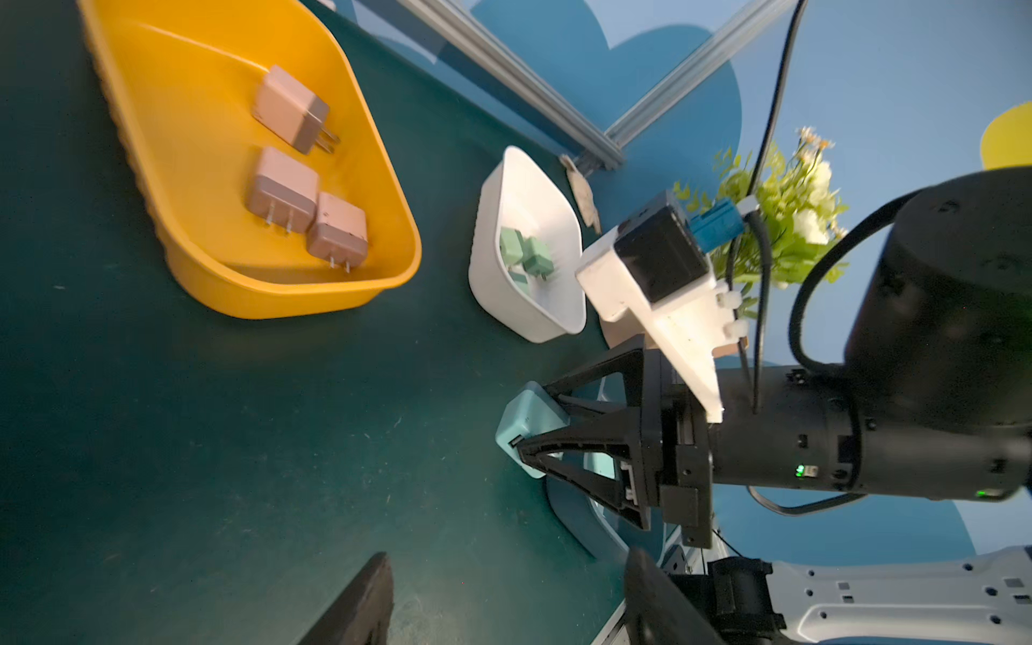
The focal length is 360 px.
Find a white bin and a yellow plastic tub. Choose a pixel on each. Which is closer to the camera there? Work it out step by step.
White bin: at (524, 205), depth ≈ 55.2 cm
Yellow plastic tub: at (184, 57), depth ≈ 26.4 cm
Compare the depths: 26.4 < 55.2
Answer: yellow plastic tub
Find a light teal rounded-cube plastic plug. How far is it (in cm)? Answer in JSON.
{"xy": [532, 415], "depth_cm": 21.7}
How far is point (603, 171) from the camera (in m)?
0.803
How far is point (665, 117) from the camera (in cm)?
72.7
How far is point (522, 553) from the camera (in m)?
0.340
